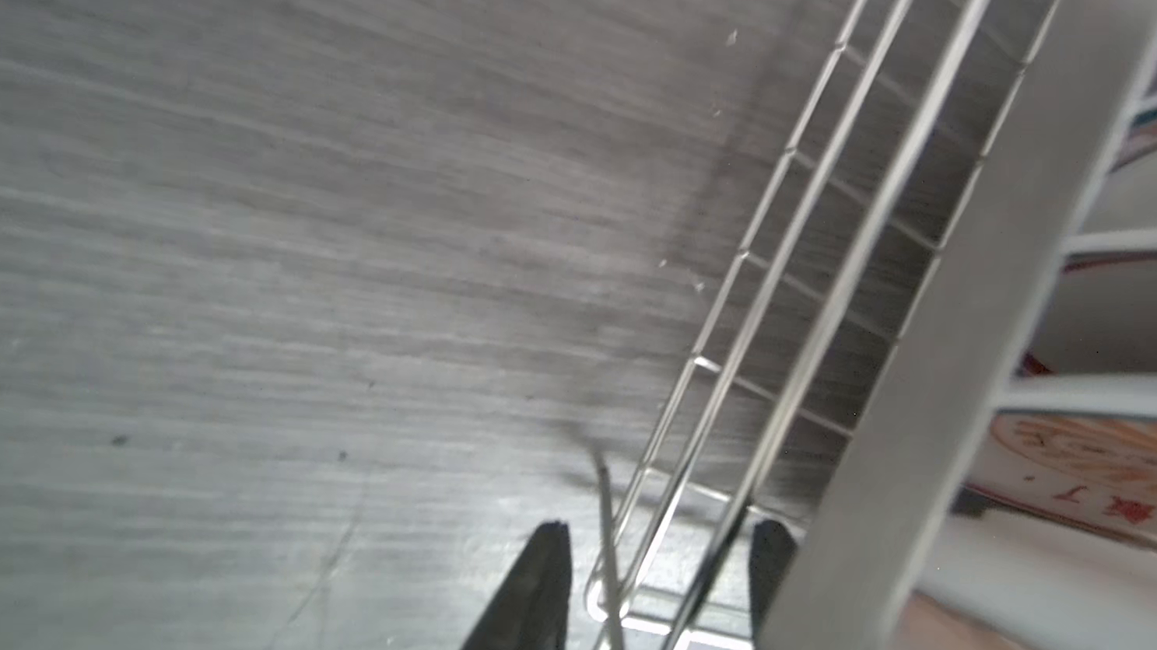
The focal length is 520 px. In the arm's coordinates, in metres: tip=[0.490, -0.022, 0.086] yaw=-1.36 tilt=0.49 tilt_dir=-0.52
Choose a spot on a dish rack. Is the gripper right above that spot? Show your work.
Dish rack: at (815, 635)
Spot straight below the gripper: (573, 409)
Gap right in the image ≈ 0.005 m
Gap up in the image ≈ 0.015 m (measured in the arm's xy plane; from this camera angle, the point appears below the landing spot)
Image right, in the arm's axes = (cos(yaw), sin(yaw)) = (cos(-1.36), sin(-1.36)) = (0.209, -0.978)
Image up, in the arm's axes = (-sin(yaw), cos(yaw)) = (0.978, 0.209)
Move = gap right × image right + gap up × image up = 0.005 × (0.209, -0.978) + 0.015 × (0.978, 0.209) = (0.016, -0.002) m
Goal = tip + move = (0.490, -0.022) + (0.016, -0.002) = (0.506, -0.024) m
Length of the move = √(0.016² + (-0.002)²) = 0.016 m
Lined up (within 0.02 m)? 0.016 < 0.02, so yes
